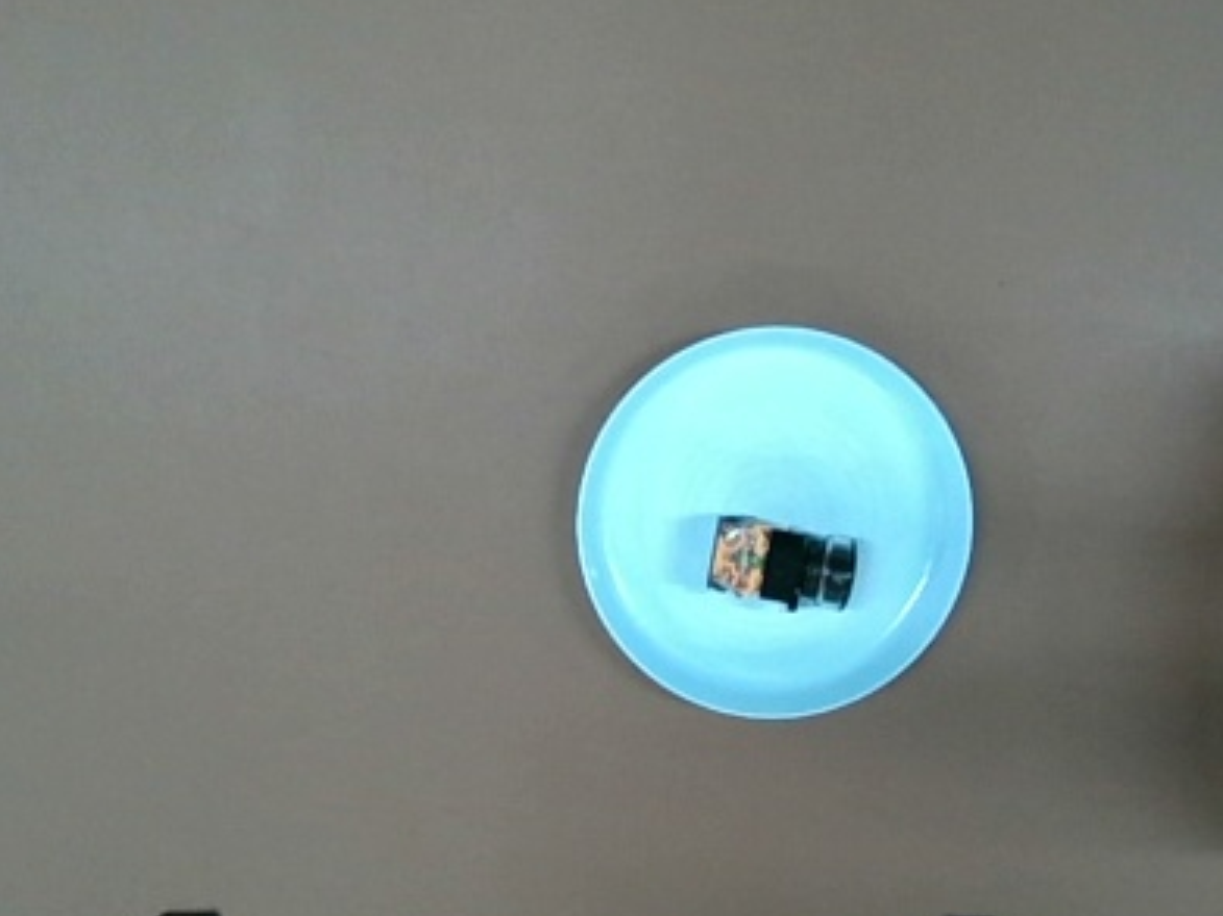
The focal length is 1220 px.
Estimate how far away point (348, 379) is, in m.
0.579
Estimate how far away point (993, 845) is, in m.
0.610
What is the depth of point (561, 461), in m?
0.585
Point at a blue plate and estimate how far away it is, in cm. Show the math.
Position in the image: (789, 426)
Edges: (580, 523), (974, 523)
Span in pixels = 974 - 580 = 394 px
Actual span ≈ 18.6 cm
Distance = focal length * actual span / span in pixels = 1220 * 18.6 / 394 = 57.6 cm
